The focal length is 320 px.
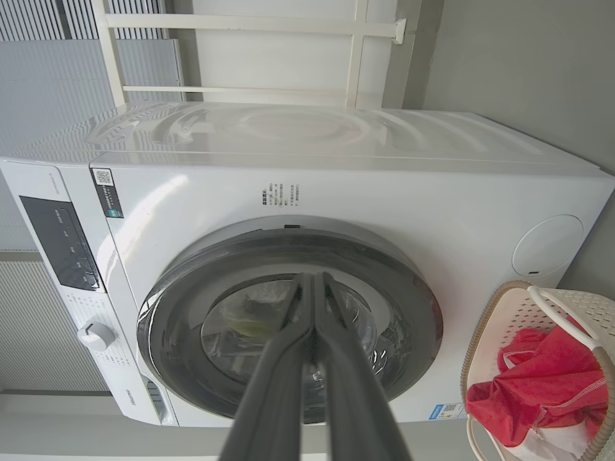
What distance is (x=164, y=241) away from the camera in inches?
16.13

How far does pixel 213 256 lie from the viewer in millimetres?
370

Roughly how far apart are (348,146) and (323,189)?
0.350 ft

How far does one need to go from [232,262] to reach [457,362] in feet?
1.478

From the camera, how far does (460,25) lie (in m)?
0.740

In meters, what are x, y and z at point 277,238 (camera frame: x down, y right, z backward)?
(0.009, -0.034, -0.365)

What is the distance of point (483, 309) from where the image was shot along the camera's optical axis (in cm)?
49.0

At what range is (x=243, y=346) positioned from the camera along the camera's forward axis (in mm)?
543

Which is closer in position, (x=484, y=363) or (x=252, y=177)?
(x=252, y=177)

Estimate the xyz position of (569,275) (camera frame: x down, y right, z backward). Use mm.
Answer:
(68, 394, -464)

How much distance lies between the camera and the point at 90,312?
19.35 inches

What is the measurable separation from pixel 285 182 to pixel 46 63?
3.400 feet

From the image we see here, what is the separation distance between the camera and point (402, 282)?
400mm

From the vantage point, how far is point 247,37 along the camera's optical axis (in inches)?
36.86

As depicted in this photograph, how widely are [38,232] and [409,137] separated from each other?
555 mm

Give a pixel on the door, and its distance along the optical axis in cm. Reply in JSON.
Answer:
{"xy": [252, 317], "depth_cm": 50.3}

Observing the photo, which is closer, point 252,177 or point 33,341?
point 252,177

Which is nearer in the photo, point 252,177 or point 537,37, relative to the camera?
point 252,177
